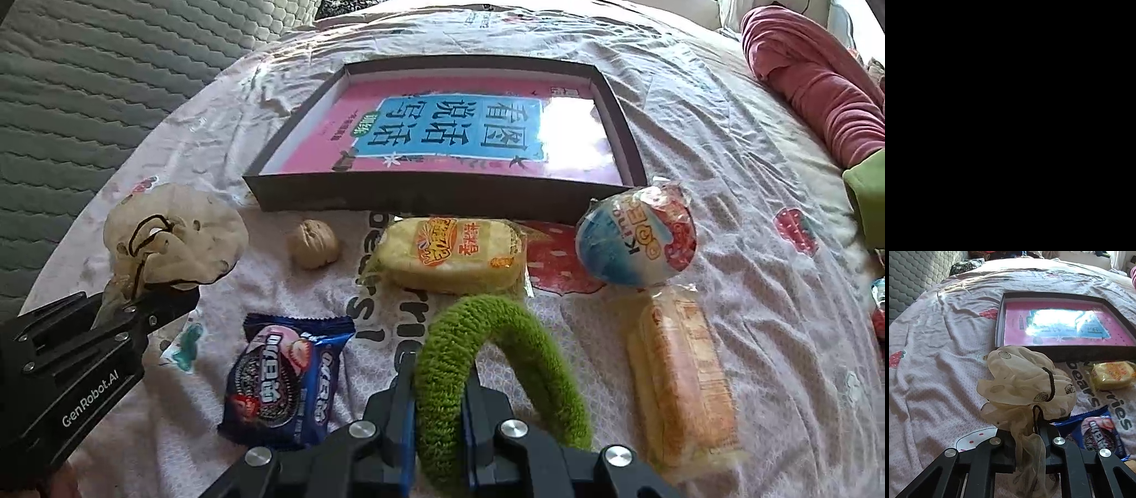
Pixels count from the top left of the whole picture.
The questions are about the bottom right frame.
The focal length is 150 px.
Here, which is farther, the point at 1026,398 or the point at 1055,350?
the point at 1055,350

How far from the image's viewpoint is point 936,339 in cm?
28.6

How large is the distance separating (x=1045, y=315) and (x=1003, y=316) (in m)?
0.098

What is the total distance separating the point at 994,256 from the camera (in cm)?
125.8

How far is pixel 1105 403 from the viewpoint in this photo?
0.561 feet

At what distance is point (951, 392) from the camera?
195 millimetres

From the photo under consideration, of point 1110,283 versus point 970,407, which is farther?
point 1110,283

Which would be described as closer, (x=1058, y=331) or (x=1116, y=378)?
(x=1116, y=378)

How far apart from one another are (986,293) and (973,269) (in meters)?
0.777

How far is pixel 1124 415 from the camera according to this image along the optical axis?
0.499 feet

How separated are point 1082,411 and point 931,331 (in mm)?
354

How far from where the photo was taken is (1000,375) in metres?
0.086

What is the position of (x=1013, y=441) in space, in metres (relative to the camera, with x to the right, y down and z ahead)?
(0.000, 0.038, 0.079)

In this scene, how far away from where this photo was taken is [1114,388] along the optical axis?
182 mm

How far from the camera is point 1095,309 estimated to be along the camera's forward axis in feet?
1.113

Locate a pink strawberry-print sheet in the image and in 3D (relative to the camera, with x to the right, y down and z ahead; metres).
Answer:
(923,377), at (-0.149, 0.005, 0.214)

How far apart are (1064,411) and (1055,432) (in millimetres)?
14

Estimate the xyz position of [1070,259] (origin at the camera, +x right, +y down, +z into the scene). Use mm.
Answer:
(966, -2057, 1886)

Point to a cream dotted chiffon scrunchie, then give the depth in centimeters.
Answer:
[1026, 382], 8.3 centimeters
